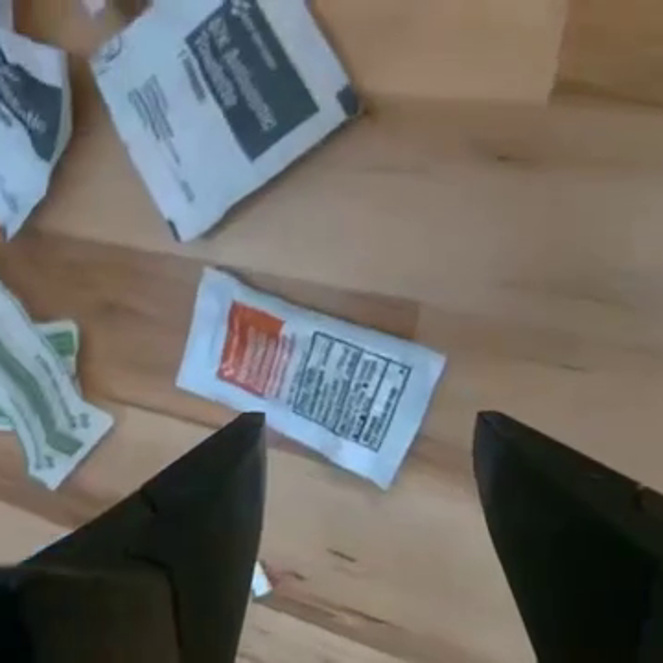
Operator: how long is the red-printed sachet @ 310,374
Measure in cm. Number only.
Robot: 6.3
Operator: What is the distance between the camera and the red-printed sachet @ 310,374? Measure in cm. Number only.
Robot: 14.1
